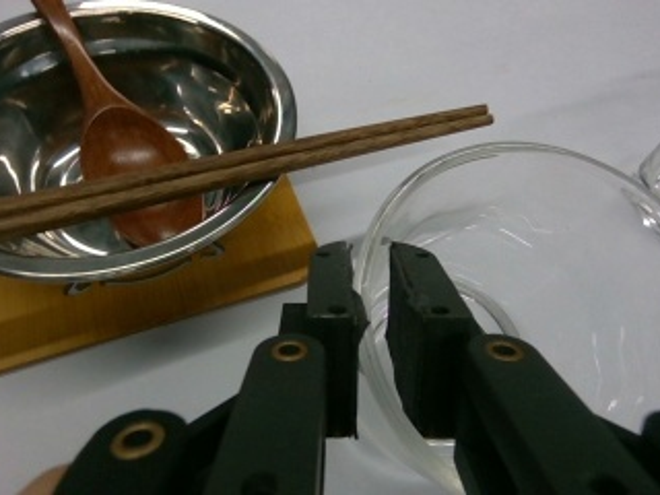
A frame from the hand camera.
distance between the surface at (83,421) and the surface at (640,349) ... 20.8 centimeters
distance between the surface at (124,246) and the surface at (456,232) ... 13.6 centimeters
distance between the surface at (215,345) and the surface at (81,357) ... 4.9 centimeters
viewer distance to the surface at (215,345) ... 17.2 centimeters
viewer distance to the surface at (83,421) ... 15.4 centimeters
